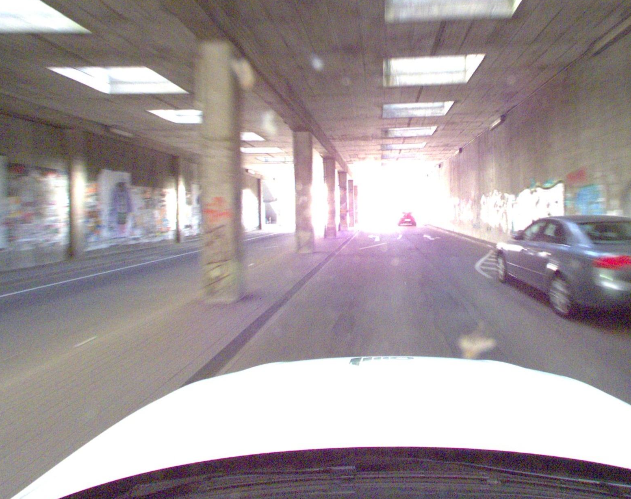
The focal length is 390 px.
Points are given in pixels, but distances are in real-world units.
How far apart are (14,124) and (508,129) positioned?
1583 cm

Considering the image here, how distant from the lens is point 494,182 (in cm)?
1532

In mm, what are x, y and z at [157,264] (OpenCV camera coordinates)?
(-4858, 414, 13614)

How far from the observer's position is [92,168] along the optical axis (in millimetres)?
15996

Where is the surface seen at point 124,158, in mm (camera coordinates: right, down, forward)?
(-7791, -3834, 17712)

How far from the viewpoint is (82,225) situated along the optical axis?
50.3 ft

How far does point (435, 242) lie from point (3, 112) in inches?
614

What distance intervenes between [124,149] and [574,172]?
1701 cm

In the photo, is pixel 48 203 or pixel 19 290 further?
pixel 48 203

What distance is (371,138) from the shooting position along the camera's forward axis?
17.9 m

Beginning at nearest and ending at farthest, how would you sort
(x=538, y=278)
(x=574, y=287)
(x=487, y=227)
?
(x=574, y=287), (x=538, y=278), (x=487, y=227)

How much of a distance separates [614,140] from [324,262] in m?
7.86

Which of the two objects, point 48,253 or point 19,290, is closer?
point 19,290

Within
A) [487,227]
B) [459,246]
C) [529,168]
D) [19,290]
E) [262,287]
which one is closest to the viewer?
[262,287]

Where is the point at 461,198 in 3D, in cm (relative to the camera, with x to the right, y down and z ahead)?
(870, -291, 2193)

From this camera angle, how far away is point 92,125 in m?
15.5

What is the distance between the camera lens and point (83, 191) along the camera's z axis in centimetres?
1528

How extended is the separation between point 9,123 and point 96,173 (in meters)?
3.56

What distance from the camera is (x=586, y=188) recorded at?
8.14 metres

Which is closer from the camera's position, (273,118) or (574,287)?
(574,287)

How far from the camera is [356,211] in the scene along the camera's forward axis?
41.4 m

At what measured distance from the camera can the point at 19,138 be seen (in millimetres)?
13047

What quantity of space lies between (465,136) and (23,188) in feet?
55.8
